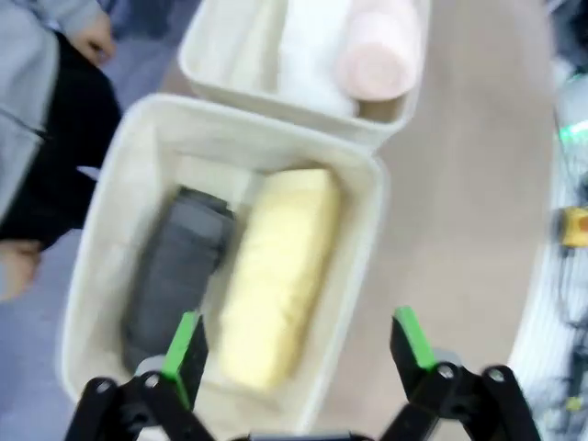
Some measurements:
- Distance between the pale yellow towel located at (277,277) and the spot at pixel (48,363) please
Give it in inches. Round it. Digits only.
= 52
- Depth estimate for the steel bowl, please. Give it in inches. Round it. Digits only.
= No steel bowl in view
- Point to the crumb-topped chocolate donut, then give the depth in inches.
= No crumb-topped chocolate donut in view
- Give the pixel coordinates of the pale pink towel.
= (381,55)
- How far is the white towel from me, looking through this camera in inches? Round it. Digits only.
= 12
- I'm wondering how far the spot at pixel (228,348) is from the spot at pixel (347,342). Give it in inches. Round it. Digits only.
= 6
